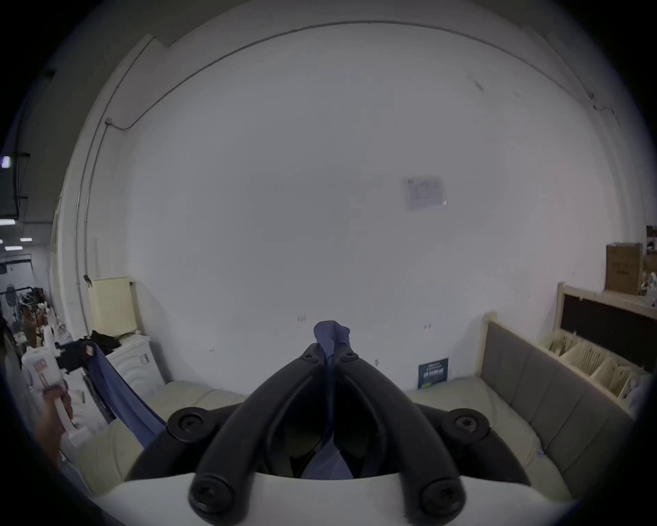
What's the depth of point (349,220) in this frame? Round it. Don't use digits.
eighty-five centimetres

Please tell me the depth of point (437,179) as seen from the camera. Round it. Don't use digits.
seventy-eight centimetres

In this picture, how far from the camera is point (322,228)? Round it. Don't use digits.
eighty-seven centimetres

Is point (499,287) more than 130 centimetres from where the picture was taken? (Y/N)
N

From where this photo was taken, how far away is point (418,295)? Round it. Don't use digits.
eighty-three centimetres

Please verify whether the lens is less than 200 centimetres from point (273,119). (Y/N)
Y

